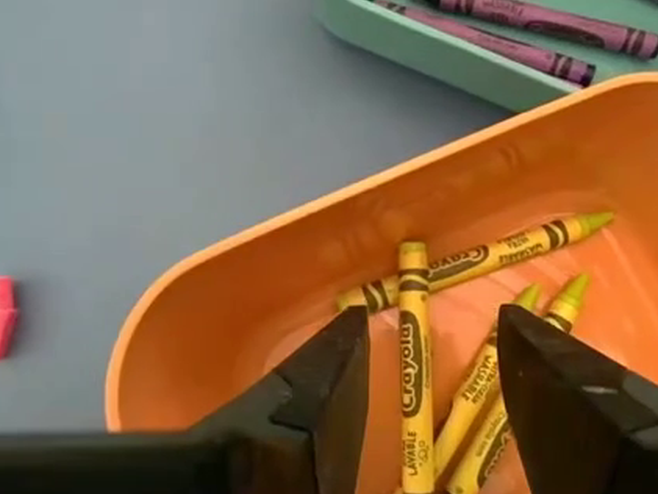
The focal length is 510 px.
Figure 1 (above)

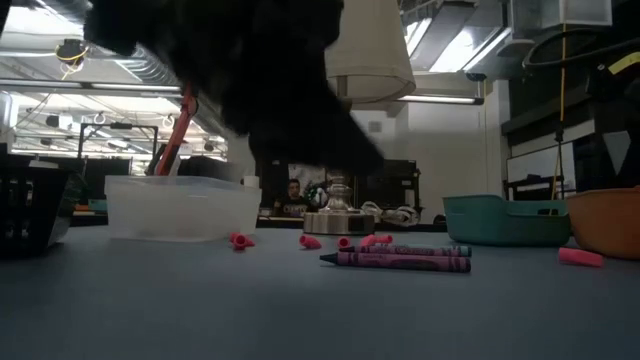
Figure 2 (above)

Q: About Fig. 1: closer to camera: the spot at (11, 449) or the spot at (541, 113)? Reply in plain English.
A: Between the spot at (11, 449) and the spot at (541, 113), the one closer to the camera is the spot at (11, 449).
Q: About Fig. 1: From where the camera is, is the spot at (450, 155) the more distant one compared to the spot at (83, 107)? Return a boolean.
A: false
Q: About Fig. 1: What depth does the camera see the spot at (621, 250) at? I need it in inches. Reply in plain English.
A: The spot at (621, 250) has a depth from the camera of 6.1 inches.
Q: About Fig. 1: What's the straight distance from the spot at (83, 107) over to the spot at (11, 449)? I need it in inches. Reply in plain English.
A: The vector from the spot at (83, 107) to the spot at (11, 449) has a length of 7.0 inches.
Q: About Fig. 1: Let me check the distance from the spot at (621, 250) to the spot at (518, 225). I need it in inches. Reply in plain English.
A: Between the spot at (621, 250) and the spot at (518, 225), the distance is 1.4 inches.
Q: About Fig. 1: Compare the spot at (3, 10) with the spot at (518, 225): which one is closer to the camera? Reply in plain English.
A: Between the spot at (3, 10) and the spot at (518, 225), the one more in the foreground is the spot at (518, 225).
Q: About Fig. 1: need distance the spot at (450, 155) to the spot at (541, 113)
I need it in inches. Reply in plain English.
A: As the crow flies, the spot at (450, 155) to the spot at (541, 113) is 0.9 inches.
